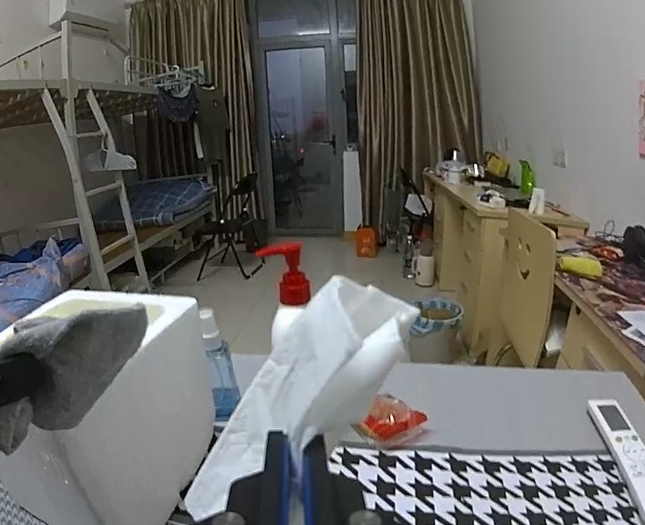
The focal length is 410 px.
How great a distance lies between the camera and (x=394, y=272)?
3045 millimetres

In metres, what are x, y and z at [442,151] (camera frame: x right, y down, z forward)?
(1.099, -1.051, 3.532)

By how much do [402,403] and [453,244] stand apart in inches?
90.73

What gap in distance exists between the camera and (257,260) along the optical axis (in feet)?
11.062

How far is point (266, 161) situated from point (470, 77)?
6.919 ft

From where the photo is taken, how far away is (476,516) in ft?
0.910

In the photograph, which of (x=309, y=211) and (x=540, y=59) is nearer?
(x=540, y=59)

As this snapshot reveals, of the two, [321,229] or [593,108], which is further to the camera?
[321,229]

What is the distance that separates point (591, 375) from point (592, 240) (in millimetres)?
969

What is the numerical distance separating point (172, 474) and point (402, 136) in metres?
3.606

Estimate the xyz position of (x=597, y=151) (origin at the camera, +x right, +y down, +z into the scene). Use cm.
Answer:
(122.9, -55.9, 147.7)

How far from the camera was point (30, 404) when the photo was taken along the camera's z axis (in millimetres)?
137

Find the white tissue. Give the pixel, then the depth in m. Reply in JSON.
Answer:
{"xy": [312, 377], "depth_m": 0.108}

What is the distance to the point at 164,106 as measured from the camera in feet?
8.765

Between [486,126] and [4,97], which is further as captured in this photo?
[486,126]

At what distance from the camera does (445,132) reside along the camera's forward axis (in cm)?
347.9

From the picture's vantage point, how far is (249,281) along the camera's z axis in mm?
2926

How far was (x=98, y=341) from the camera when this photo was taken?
0.147 m
